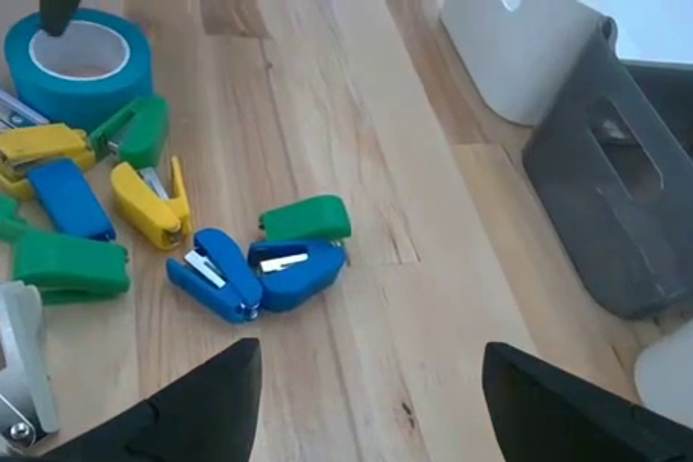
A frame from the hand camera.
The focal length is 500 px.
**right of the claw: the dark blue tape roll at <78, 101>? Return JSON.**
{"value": false}

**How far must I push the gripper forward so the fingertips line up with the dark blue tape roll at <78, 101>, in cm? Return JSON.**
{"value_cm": 13.1}

